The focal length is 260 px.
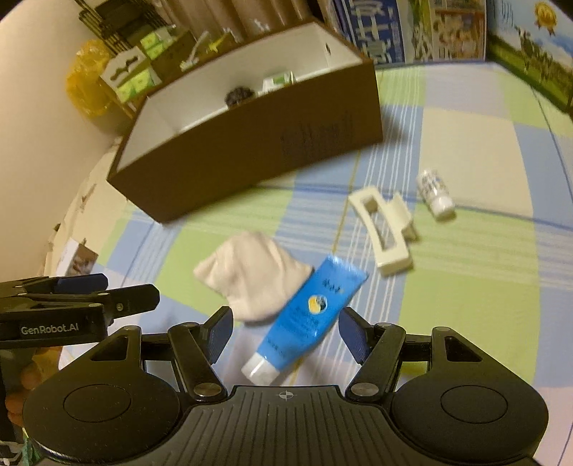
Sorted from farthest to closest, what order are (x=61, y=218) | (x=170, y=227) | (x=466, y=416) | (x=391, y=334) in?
(x=61, y=218)
(x=170, y=227)
(x=391, y=334)
(x=466, y=416)

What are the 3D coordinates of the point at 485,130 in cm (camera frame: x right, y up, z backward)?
(26.7, 15.5, -25.9)

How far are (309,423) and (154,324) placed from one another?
30.2cm

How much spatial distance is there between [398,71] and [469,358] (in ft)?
1.558

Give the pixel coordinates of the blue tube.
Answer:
(307,315)

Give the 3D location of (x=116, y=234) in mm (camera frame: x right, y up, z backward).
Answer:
(-302, 22, -412)

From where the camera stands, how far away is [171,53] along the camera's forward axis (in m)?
0.918

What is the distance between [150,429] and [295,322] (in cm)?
19.0

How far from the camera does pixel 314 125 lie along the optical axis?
0.271 metres

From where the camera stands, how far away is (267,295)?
9.35 inches

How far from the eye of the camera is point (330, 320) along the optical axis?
0.224m

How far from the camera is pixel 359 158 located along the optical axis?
0.304 m

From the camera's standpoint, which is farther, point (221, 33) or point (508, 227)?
point (221, 33)

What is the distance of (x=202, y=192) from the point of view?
332mm

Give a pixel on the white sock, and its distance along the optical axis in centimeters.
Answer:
[250, 274], 23.9 centimeters

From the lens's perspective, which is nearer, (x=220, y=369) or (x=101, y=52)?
(x=220, y=369)

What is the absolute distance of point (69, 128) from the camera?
1091 millimetres

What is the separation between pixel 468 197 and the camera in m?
0.235

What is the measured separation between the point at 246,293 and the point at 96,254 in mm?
735
